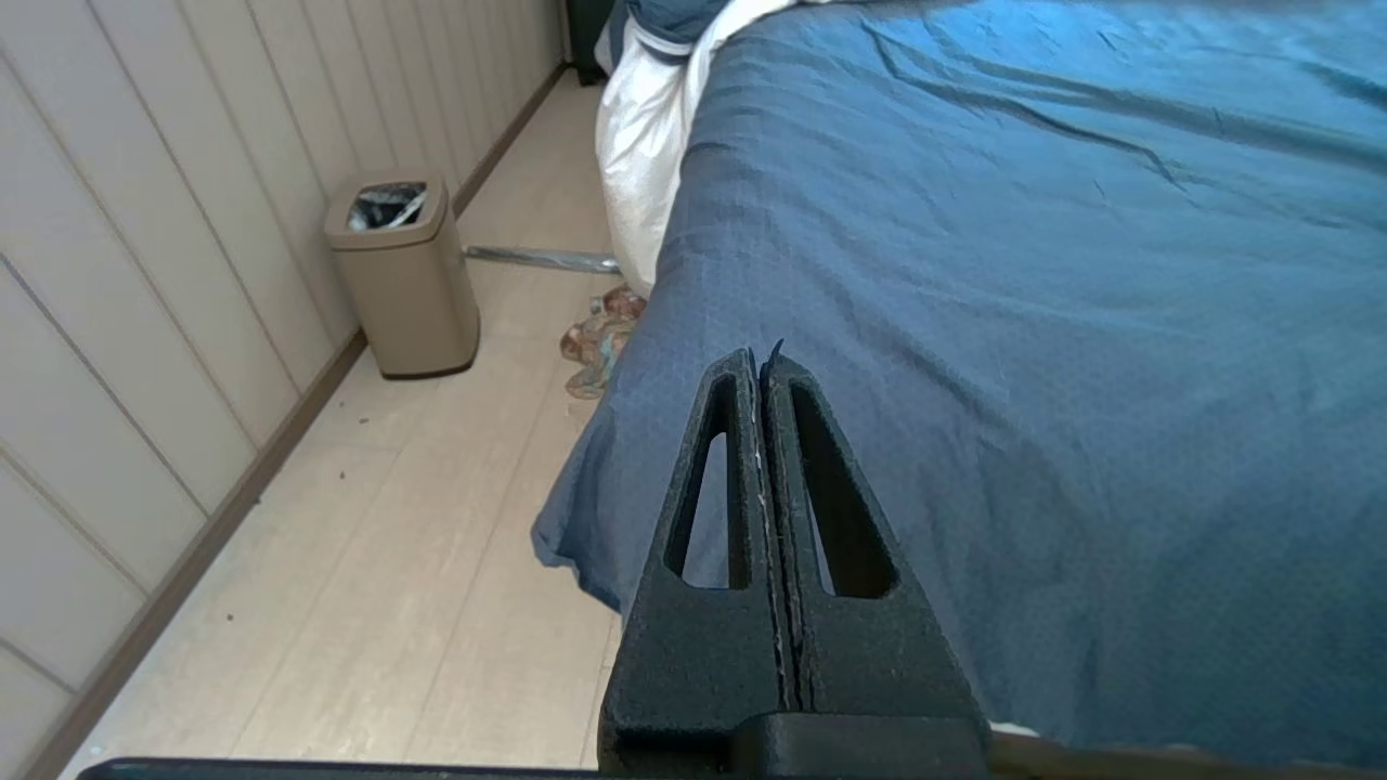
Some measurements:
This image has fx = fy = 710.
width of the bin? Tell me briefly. Maybe 0.202 m.
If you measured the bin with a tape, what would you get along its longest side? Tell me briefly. Probably 0.376 m.
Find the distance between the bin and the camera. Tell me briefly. 1.180 m or so.
